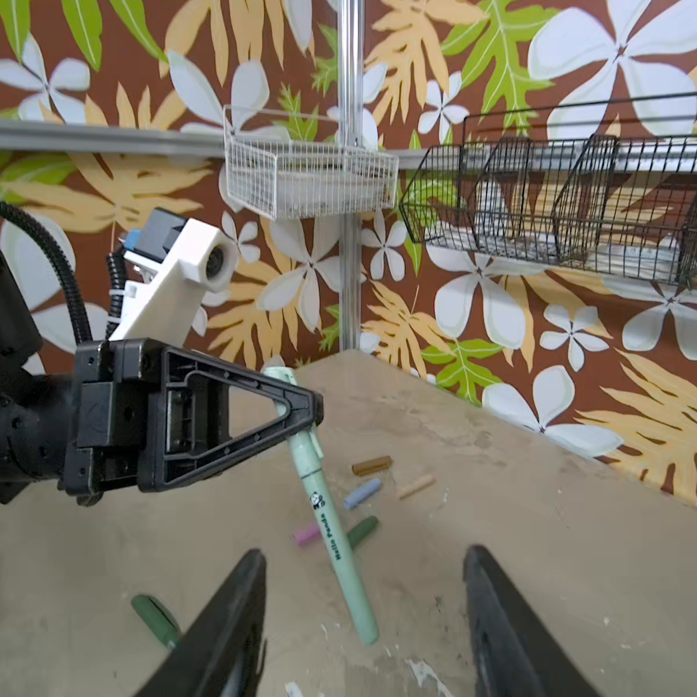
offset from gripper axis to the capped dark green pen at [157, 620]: 18.3 centimetres left, 28.2 centimetres down
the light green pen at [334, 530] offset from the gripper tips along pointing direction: 7.7 centimetres
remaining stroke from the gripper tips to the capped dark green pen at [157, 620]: 15.4 centimetres
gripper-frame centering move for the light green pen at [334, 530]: 1.2 centimetres left, 7.9 centimetres down
